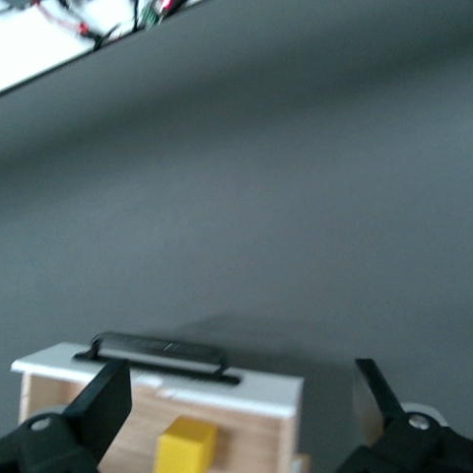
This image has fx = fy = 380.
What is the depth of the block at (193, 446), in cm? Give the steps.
Actual size ≈ 6.4 cm
Edges: (157, 442), (213, 449)
Size in pixels = √((213 - 157)² + (449 - 442)²) = 56 px
Distance from the camera = focal length × actual size / size in pixels = 380 × 6.4 / 56 = 43.4 cm
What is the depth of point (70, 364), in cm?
43.3
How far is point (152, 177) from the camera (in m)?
0.572
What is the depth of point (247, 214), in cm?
54.7
